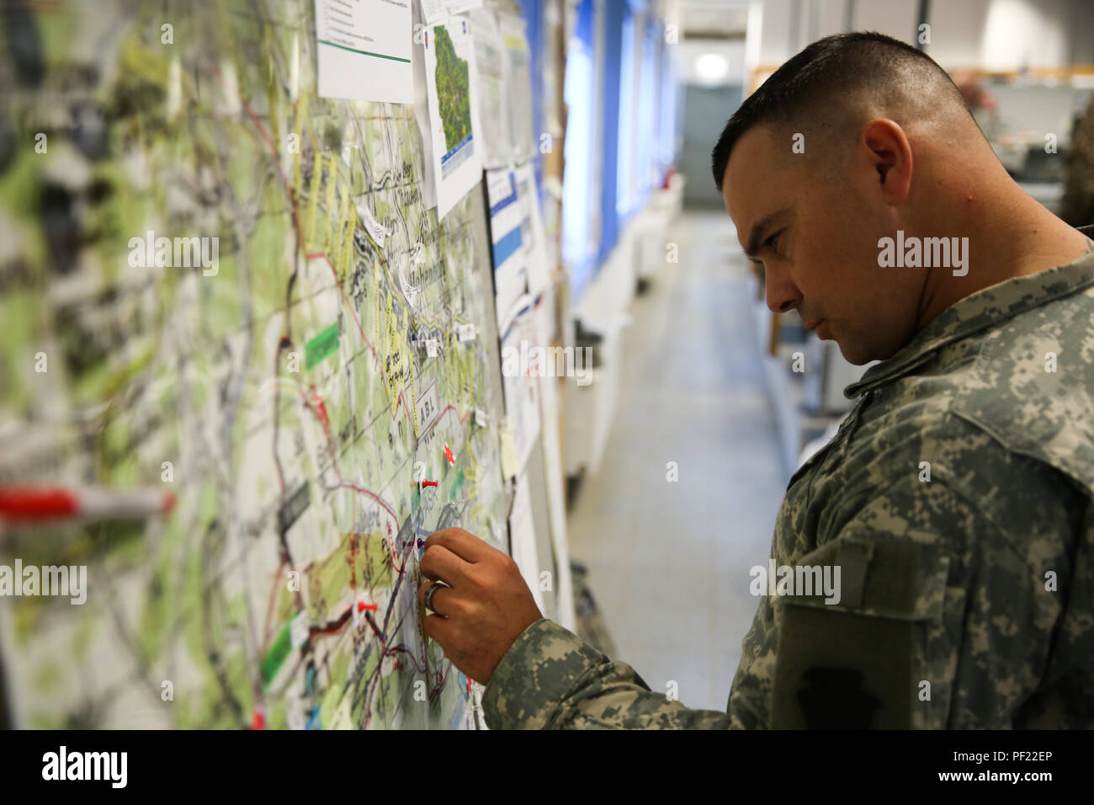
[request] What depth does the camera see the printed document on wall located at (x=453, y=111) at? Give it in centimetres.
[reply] 112 cm from the camera.
